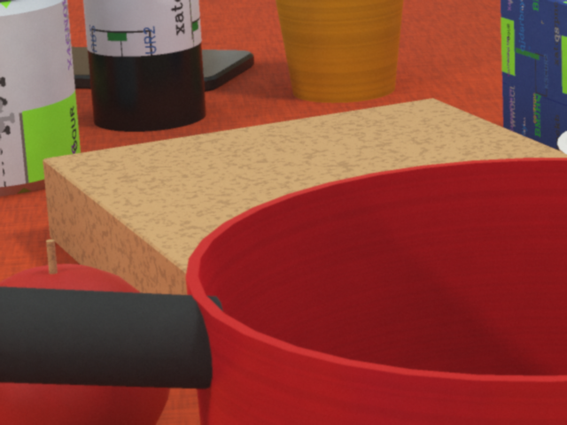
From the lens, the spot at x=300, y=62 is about 103 cm away.
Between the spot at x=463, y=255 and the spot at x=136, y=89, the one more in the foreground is the spot at x=463, y=255.
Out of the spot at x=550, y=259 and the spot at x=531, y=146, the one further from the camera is the spot at x=531, y=146.
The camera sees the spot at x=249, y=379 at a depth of 42 cm.
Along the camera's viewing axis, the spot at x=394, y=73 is 104 cm out.
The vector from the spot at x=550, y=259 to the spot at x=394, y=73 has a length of 50 cm.
